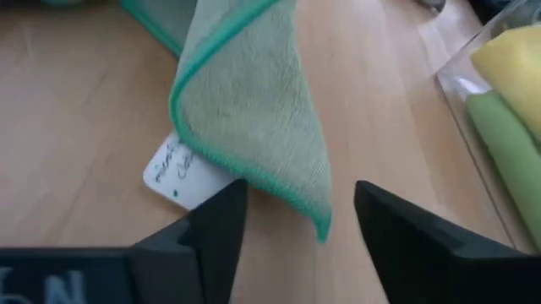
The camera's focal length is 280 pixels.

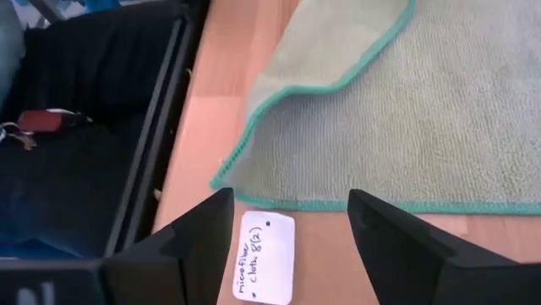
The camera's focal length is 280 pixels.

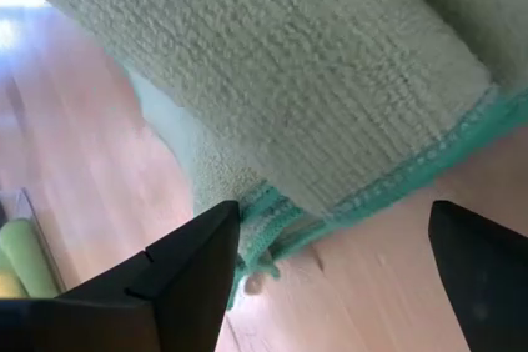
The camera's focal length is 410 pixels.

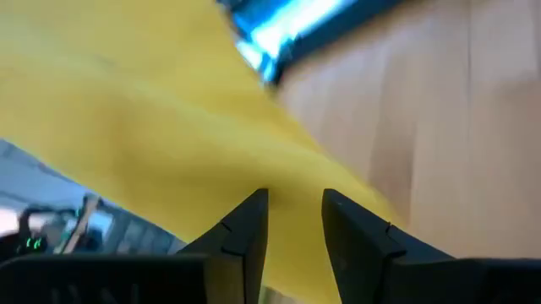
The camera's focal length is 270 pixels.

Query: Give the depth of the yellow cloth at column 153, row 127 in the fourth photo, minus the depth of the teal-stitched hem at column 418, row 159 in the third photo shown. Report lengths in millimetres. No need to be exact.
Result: 30 mm
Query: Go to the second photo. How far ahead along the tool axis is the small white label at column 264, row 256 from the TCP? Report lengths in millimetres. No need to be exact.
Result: about 37 mm
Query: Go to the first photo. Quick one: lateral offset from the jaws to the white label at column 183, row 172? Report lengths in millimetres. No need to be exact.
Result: left 44 mm
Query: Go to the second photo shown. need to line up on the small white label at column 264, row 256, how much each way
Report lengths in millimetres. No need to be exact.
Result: left 14 mm, down 60 mm
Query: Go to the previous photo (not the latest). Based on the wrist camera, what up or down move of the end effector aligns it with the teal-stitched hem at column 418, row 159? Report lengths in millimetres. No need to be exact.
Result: up 22 mm
